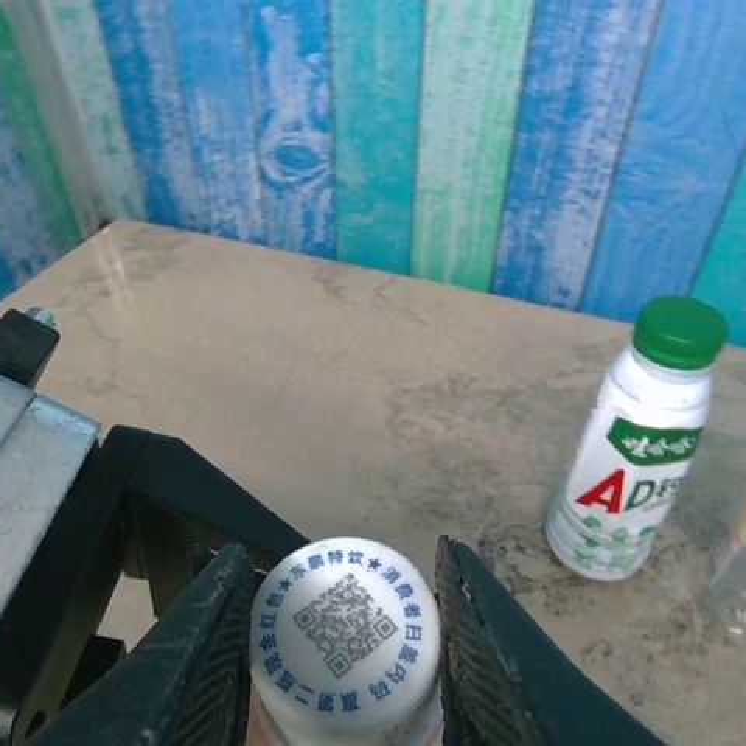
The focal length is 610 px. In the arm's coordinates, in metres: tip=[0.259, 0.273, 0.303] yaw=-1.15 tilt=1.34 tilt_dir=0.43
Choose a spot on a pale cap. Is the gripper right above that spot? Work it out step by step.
Pale cap: pixel (344, 639)
Where the gripper would land: (345, 577)
Error right in the image ~ 0.000 m
Error up in the image ~ -0.012 m
Image right, in the arm's axes = (cos(yaw), sin(yaw)) = (cos(-1.15), sin(-1.15)) = (0.408, -0.913)
Image up, in the arm's axes = (-sin(yaw), cos(yaw)) = (0.913, 0.408)
Move = error right * image right + error up * image up = 0.000 * (0.408, -0.913) + (-0.012) * (0.913, 0.408) = (-0.011, -0.005) m
Goal = tip + move = (0.259, 0.273) + (-0.011, -0.005) = (0.248, 0.268) m
Length of the move = sqrt((-0.011)**2 + (-0.005)**2) = 0.012 m
Lined up (within 0.02 m)? 0.012 < 0.02, so yes
